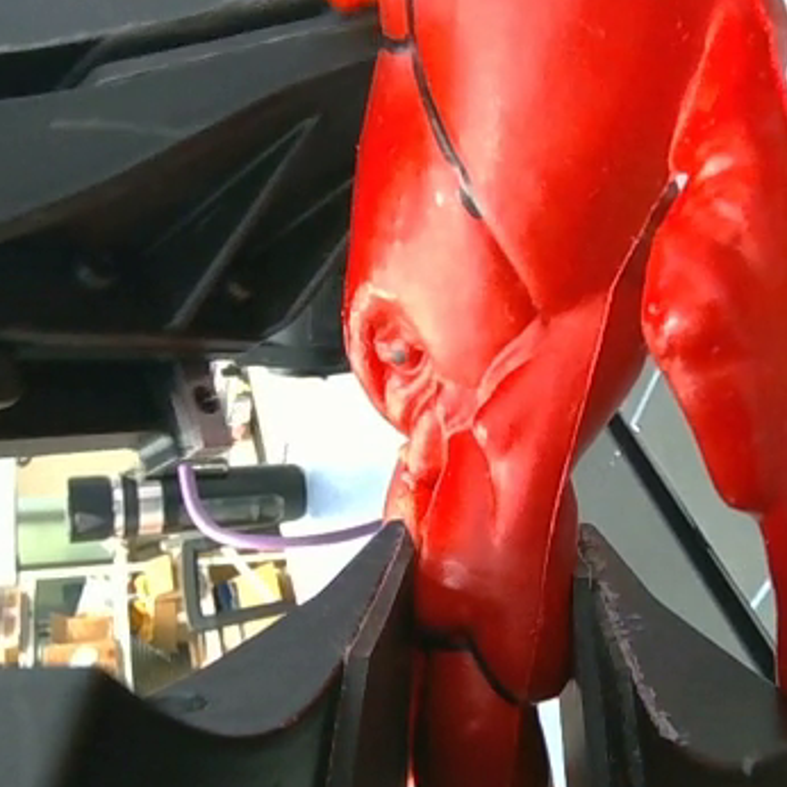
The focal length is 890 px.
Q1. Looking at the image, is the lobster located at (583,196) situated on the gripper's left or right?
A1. right

